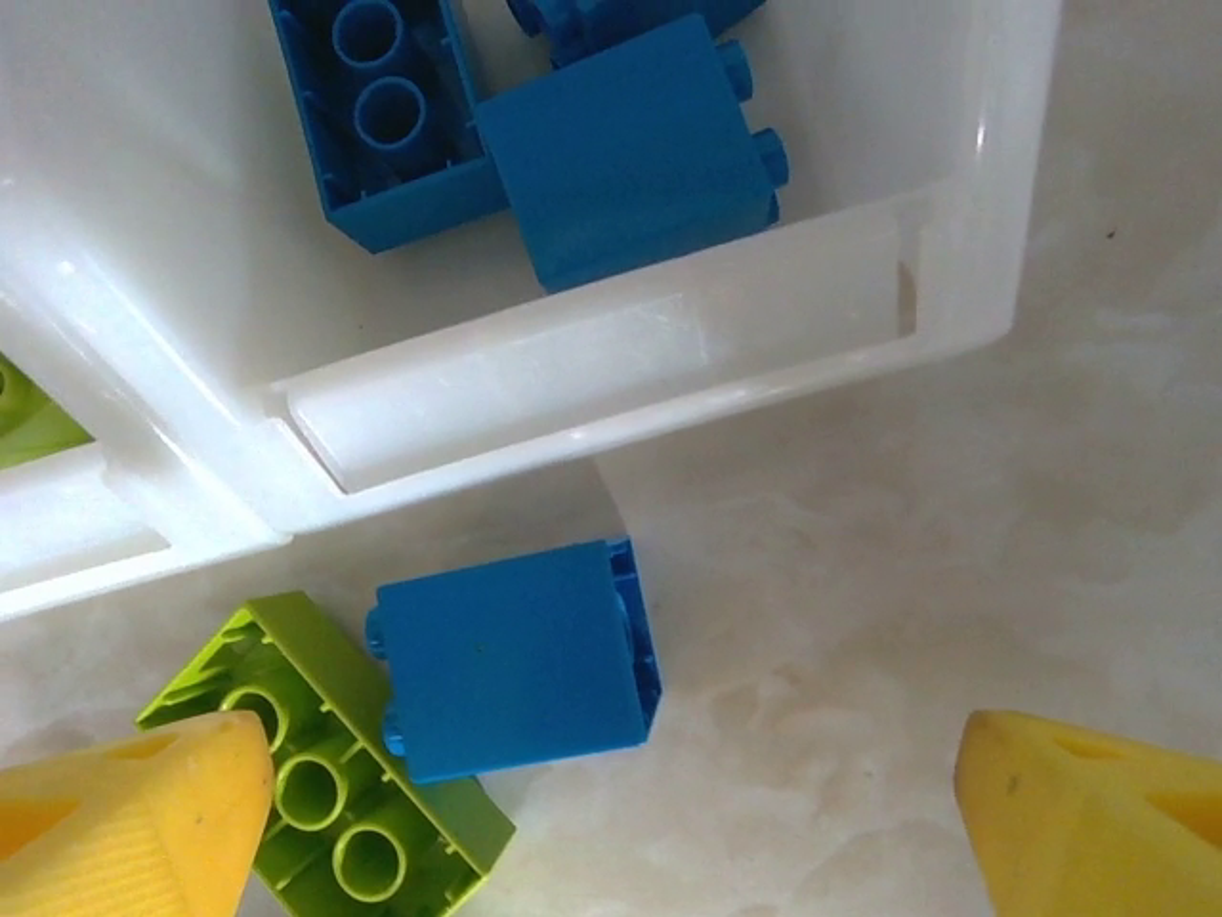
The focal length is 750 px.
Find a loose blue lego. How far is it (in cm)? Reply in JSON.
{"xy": [512, 660], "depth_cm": 11.7}
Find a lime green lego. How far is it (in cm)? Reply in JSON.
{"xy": [325, 793], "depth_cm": 13.5}
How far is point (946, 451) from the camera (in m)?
0.14
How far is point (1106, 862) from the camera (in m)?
0.07
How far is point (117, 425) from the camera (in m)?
0.10
